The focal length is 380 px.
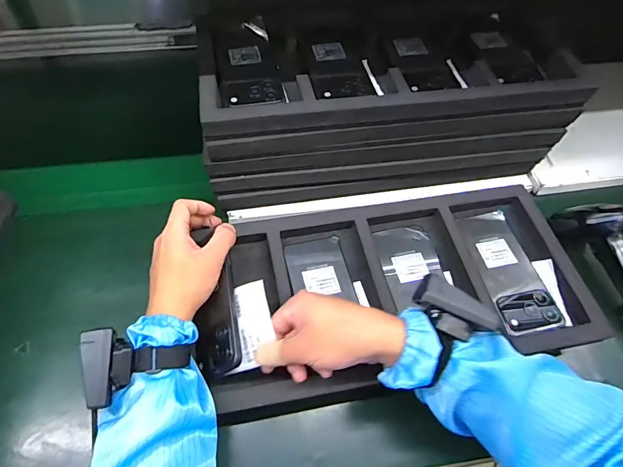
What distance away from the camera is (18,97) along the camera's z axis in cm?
60.2

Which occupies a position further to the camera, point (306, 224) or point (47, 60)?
point (47, 60)

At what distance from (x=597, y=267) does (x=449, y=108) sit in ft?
0.95

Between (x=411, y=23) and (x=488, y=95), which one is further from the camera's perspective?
(x=411, y=23)

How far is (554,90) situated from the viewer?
0.49 meters

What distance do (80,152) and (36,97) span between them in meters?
0.11

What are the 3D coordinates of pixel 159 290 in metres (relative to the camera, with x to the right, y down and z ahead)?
(-0.153, 0.057, 0.374)

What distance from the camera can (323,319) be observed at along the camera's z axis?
35.3cm

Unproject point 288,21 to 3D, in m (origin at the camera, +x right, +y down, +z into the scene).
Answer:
(-0.033, -0.287, 0.520)

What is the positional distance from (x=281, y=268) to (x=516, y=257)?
29.1cm

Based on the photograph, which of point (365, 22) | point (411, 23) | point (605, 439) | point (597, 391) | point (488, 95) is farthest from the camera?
point (411, 23)

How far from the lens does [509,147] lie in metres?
0.56

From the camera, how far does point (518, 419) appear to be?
331mm

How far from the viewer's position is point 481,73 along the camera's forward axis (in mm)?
492

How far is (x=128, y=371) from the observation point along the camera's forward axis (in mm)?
334

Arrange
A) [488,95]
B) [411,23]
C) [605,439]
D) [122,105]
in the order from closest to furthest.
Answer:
[605,439] < [488,95] < [411,23] < [122,105]

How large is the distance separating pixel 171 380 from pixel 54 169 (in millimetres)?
413

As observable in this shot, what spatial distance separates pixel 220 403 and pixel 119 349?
0.350 ft

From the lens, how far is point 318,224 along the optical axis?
1.649 feet

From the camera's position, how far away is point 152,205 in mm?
551

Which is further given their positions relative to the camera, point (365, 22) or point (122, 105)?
point (122, 105)

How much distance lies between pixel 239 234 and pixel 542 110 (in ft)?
1.36

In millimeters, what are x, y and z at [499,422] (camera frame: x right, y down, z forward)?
(156, 158, 335)
